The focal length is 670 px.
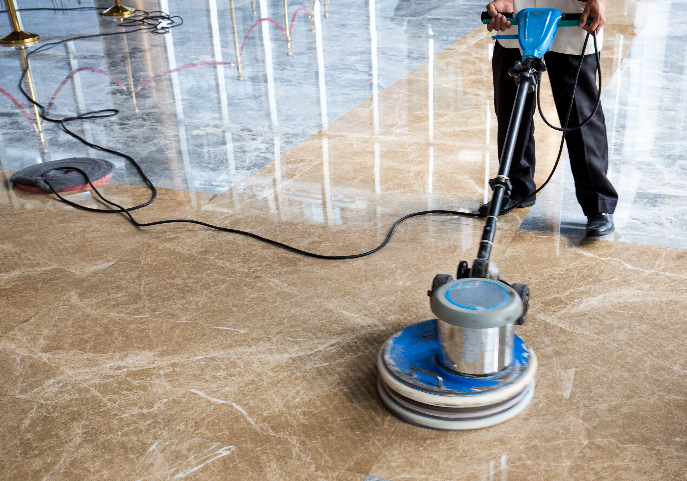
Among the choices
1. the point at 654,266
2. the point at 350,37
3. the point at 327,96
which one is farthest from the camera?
the point at 350,37

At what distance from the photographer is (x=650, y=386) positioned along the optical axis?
152 cm

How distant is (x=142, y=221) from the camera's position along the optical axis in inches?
97.3

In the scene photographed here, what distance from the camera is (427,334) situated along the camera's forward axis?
5.11ft

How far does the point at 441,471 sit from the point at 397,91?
2864 millimetres

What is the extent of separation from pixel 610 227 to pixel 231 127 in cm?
198

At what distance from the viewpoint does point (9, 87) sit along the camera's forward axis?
4.38 meters

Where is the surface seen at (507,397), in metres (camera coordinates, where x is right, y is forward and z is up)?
(0.33, 1.37, -0.32)

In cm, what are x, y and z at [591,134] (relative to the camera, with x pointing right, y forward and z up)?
(80, 216, 34)

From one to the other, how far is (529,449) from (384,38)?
4250mm

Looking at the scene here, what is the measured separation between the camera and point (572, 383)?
1.54 meters

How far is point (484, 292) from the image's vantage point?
1.34 metres

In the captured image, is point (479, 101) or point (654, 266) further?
point (479, 101)

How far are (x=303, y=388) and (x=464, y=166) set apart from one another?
1.53m

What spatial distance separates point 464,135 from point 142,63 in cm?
268

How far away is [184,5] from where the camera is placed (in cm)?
700

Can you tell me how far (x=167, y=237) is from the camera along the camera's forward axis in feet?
7.68

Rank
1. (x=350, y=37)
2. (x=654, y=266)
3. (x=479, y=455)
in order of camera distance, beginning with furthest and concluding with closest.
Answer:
(x=350, y=37) > (x=654, y=266) > (x=479, y=455)

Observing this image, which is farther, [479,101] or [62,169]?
[479,101]

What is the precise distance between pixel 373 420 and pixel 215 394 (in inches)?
15.0

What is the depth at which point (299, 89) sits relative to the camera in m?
4.00

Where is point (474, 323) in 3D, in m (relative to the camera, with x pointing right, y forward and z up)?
(0.25, 1.27, -0.16)

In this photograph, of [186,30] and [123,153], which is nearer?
[123,153]
